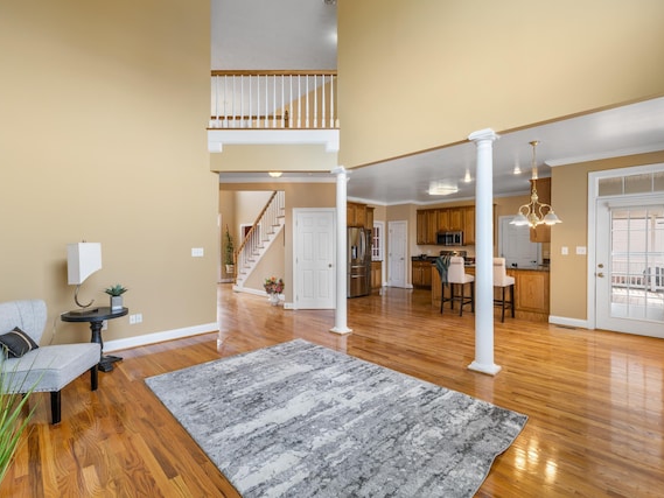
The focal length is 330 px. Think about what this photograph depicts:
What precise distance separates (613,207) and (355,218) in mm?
4912

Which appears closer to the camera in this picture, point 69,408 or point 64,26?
point 69,408

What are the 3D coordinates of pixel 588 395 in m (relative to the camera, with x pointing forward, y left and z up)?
(3.01, -2.30, -1.32)

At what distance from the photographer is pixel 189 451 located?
85.5 inches

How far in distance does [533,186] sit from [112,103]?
20.2 ft

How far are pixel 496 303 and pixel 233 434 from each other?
5.46 meters

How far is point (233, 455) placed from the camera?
2.11 metres

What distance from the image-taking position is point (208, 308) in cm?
499

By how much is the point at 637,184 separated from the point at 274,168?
5315 millimetres

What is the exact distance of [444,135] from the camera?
3.73m

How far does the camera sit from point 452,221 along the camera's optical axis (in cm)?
947

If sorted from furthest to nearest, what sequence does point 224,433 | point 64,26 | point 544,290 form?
point 544,290 > point 64,26 > point 224,433

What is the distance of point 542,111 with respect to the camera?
3040 mm

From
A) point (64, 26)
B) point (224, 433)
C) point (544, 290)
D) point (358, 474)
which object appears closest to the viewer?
point (358, 474)

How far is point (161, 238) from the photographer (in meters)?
4.50

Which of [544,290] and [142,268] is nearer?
[142,268]

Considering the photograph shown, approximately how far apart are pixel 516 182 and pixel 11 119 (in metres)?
8.30

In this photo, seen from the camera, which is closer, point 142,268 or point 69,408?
point 69,408

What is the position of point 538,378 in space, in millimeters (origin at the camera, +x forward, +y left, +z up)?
(3388, -2089, -1314)

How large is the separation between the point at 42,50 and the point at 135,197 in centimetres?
180

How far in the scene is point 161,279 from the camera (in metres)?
4.52

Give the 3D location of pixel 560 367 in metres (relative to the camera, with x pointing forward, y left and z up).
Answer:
(3.67, -2.50, -1.31)

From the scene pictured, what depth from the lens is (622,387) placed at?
319cm
